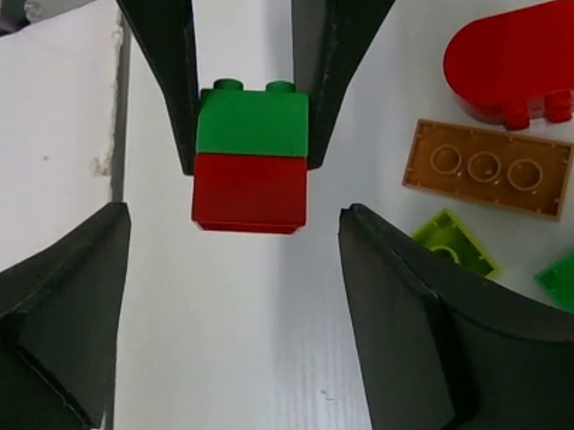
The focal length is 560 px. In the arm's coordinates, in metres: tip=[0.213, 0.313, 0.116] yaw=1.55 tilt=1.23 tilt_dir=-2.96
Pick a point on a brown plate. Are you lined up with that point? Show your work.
Brown plate: pixel (485, 169)
Where the gripper would land if lowered vertically: (242, 223)
Gap right in the picture ≈ 0.054 m
Gap up in the picture ≈ 0.035 m
Picture right, in the arm's axes = (cos(yaw), sin(yaw)) = (cos(1.55), sin(1.55)) = (0.021, 1.000)
Picture up, in the arm's axes = (-sin(yaw), cos(yaw)) = (-1.000, 0.021)
Move = gap right · picture right + gap up · picture up = 0.054 · (0.021, 1.000) + 0.035 · (-1.000, 0.021) = (-0.034, 0.055) m
Target = tip + move = (0.213, 0.313) + (-0.034, 0.055) = (0.179, 0.368) m
Length of the move = √((-0.034)² + 0.055²) = 0.065 m
Lined up (within 0.02 m)? 0.065 ≥ 0.02, so no
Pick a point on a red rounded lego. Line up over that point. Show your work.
Red rounded lego: pixel (530, 54)
Where the gripper would land if lowered vertically: (242, 223)
Gap right in the picture ≈ 0.079 m
Gap up in the picture ≈ 0.073 m
Picture right, in the arm's axes = (cos(yaw), sin(yaw)) = (cos(1.55), sin(1.55)) = (0.021, 1.000)
Picture up, in the arm's axes = (-sin(yaw), cos(yaw)) = (-1.000, 0.021)
Move = gap right · picture right + gap up · picture up = 0.079 · (0.021, 1.000) + 0.073 · (-1.000, 0.021) = (-0.071, 0.081) m
Target = tip + move = (0.213, 0.313) + (-0.071, 0.081) = (0.142, 0.394) m
Length of the move = √((-0.071)² + 0.081²) = 0.108 m
Lined up before the move (within 0.02 m)? 0.108 ≥ 0.02, so no
